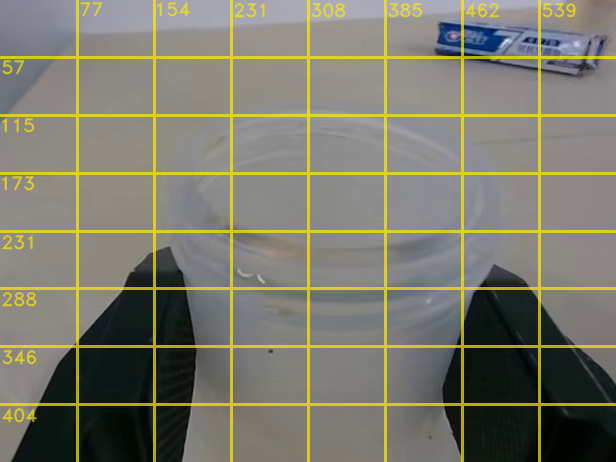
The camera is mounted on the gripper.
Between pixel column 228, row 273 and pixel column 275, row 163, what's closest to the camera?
Pixel column 228, row 273.
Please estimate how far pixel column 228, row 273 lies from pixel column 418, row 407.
3.9 centimetres.
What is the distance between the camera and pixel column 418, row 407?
8.2 centimetres.
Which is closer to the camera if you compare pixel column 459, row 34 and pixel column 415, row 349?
Pixel column 415, row 349.
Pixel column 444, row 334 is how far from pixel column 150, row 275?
4.4 centimetres.
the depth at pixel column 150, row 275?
7.1 centimetres.
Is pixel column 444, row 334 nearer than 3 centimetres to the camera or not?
Nope.
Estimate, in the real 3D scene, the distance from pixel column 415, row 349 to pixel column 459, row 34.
52.6 centimetres.
